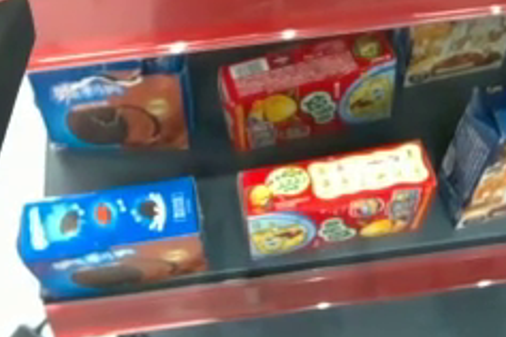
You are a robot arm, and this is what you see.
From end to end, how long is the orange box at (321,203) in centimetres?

~14.0 cm

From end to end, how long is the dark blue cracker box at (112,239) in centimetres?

~12.8 cm

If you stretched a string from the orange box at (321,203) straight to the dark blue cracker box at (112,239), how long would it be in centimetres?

~15.1 cm

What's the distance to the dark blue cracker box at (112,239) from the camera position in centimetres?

~48.7 cm

